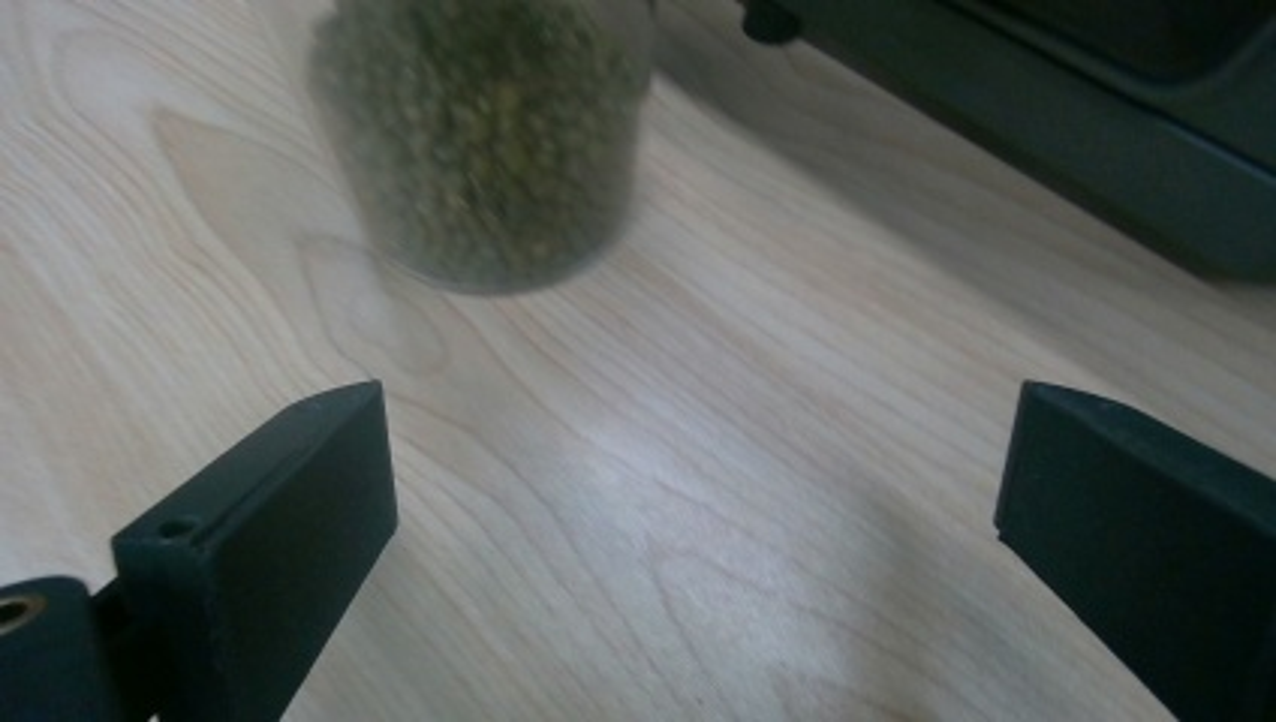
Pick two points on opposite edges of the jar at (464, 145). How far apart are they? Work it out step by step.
Physical size ≈ 4.9 cm
Edge pixels: (335, 145), (633, 145)
Size in the image = 633 - 335 = 298 px
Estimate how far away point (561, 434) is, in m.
0.11
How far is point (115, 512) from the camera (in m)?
0.10
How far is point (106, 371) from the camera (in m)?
0.12
